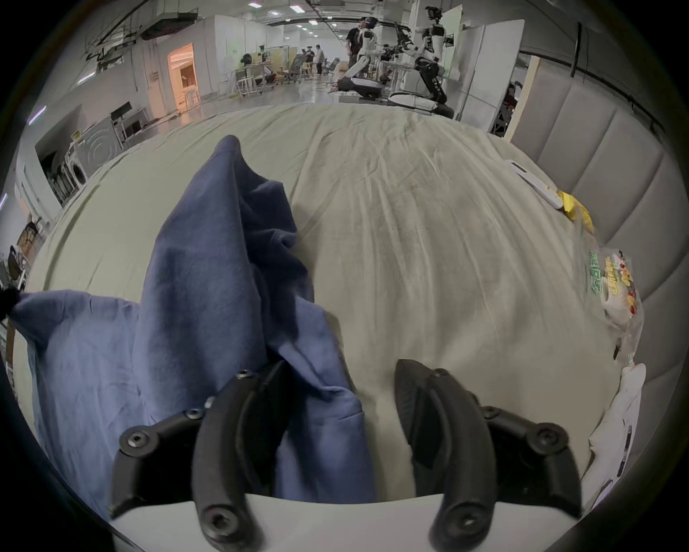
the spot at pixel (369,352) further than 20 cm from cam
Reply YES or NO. NO.
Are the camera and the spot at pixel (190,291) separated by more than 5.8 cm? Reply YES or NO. YES.
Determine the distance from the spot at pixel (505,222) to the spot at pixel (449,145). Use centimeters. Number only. 21.1
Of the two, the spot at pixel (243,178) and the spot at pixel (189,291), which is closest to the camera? spot at pixel (189,291)
